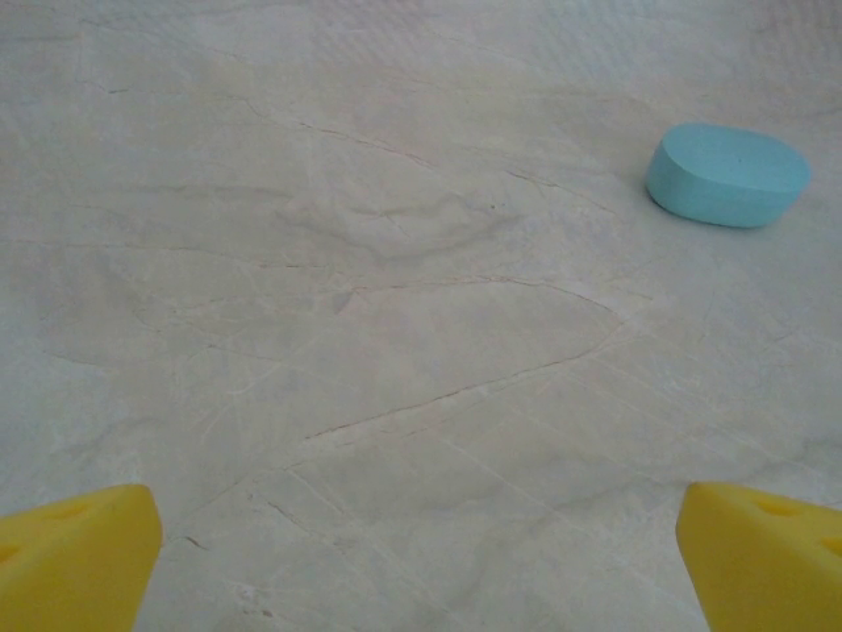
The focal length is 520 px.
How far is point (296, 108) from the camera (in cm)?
25.7
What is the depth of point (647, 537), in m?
0.144
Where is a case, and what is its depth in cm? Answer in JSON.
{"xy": [728, 174], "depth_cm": 20.4}
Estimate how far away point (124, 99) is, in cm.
25.6
